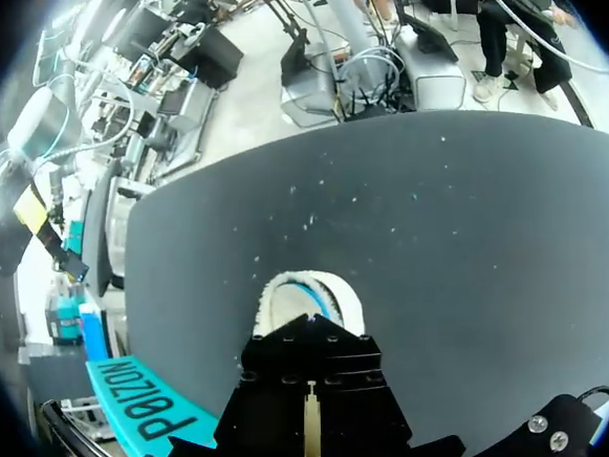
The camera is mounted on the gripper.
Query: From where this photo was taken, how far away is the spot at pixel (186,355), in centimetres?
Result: 27.2 cm
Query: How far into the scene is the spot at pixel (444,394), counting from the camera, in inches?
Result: 4.8 in
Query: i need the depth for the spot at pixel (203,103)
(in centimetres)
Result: 155.9 cm
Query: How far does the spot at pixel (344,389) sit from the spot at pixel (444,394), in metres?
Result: 0.153 m
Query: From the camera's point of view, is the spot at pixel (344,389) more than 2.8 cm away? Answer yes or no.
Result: yes
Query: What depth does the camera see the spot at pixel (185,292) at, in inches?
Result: 11.2 in
